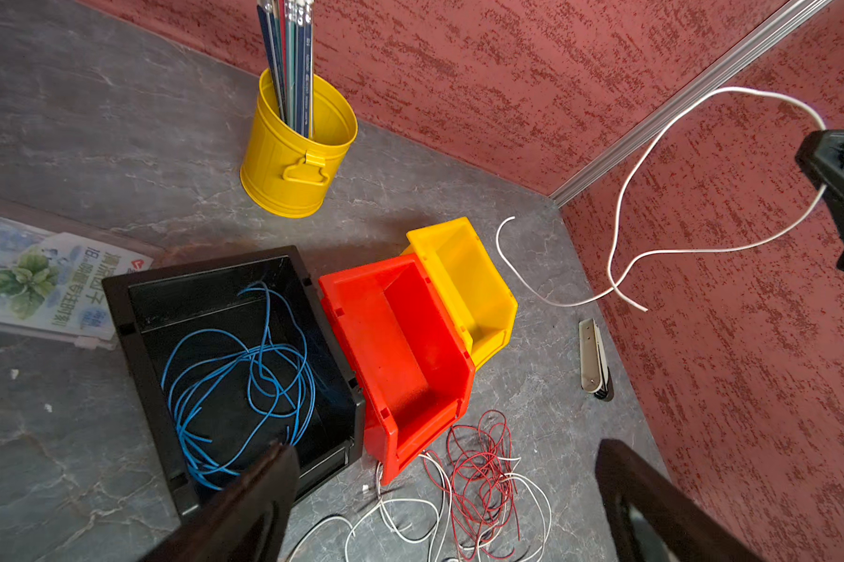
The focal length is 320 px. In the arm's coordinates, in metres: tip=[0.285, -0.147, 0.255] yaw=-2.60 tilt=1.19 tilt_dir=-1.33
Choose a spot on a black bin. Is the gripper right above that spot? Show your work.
Black bin: pixel (116, 301)
Going straight down, the gripper lands at: (267, 497)
Offset right in the image ≈ -0.127 m
Offset up in the image ≈ 0.087 m
Image right, in the arm's axes = (cos(yaw), sin(yaw)) = (cos(-2.60), sin(-2.60)) = (-0.857, -0.516)
Image up, in the arm's axes = (-sin(yaw), cos(yaw)) = (0.516, -0.857)
Move = offset right * image right + offset up * image up = -0.127 * (-0.857, -0.516) + 0.087 * (0.516, -0.857) = (0.154, -0.009) m
Goal = tip + move = (0.285, -0.147) + (0.154, -0.009) = (0.439, -0.156) m
Length of the move = sqrt(0.154^2 + (-0.009)^2) = 0.154 m
Lined up (within 0.02 m)? 0.154 >= 0.02, so no
